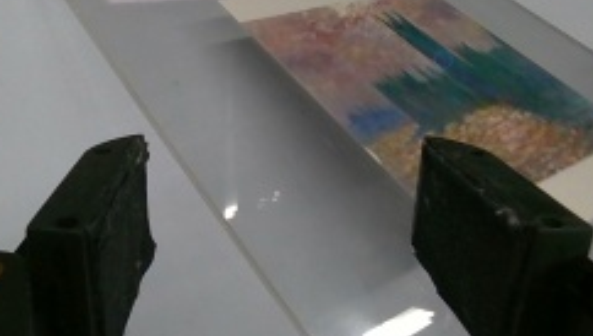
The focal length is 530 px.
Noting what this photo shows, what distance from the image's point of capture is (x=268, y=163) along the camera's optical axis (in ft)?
0.815

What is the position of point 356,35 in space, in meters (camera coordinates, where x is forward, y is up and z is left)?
(0.268, 0.065, -0.029)

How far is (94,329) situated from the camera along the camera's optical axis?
2.90 inches

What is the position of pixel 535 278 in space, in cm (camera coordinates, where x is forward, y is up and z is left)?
(7.8, -1.6, -3.4)

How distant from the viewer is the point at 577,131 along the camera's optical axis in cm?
25.5

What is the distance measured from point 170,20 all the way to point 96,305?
0.234 meters

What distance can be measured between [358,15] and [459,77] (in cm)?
6.2

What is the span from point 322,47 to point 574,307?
0.194m

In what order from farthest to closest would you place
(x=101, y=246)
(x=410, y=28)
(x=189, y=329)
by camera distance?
(x=410, y=28) > (x=189, y=329) > (x=101, y=246)

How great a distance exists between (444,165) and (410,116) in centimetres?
13.6

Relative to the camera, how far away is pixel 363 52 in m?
0.258

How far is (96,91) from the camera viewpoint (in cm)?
23.9

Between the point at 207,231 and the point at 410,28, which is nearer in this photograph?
the point at 207,231

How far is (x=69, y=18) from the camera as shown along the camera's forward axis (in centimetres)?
25.9

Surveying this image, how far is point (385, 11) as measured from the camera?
29.3 cm

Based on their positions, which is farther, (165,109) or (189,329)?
(165,109)

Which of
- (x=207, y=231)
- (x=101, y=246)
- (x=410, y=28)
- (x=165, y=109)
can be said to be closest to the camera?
(x=101, y=246)

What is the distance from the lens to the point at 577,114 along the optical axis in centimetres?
26.5

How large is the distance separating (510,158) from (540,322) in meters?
0.156

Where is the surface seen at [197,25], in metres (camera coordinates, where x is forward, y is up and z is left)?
(0.286, 0.077, 0.054)

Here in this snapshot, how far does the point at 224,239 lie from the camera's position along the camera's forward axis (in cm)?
21.8

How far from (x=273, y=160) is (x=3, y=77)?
12.7 cm
